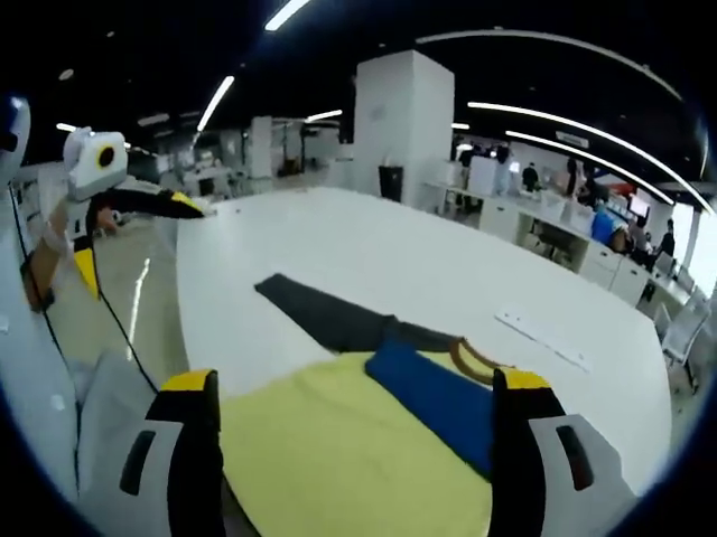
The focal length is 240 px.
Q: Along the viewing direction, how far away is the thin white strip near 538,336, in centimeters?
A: 40.0 centimeters
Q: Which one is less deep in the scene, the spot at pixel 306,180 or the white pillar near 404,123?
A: the white pillar near 404,123
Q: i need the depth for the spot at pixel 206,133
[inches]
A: 174.3 inches
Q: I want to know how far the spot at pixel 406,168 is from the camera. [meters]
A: 2.661 meters
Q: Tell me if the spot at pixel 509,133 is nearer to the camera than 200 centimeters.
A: no
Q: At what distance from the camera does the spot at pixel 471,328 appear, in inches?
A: 17.3 inches
